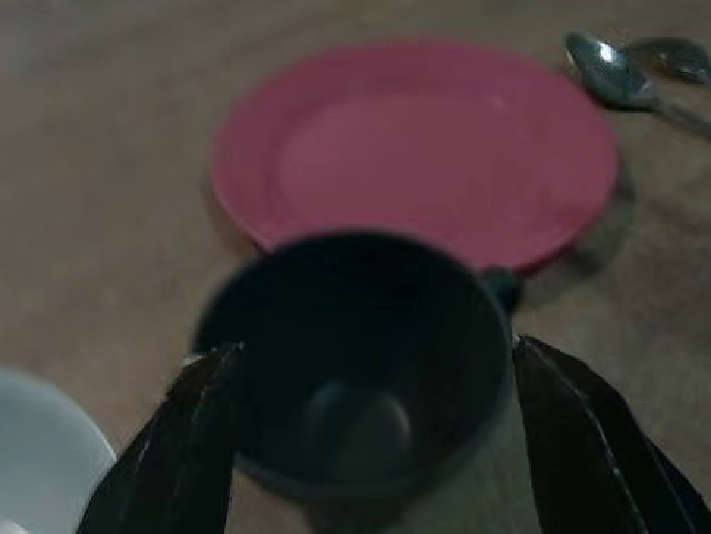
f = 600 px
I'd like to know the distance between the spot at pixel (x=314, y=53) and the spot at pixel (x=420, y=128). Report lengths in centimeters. approx 12.2 cm
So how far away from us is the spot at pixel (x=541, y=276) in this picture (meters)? Roughly 0.276 m.
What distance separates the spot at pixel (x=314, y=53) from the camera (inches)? The depth is 16.8 in.
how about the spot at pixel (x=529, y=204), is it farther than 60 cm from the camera No
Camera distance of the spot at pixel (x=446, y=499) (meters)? Depth: 0.209 m.
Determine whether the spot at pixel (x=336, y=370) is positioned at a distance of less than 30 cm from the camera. Yes
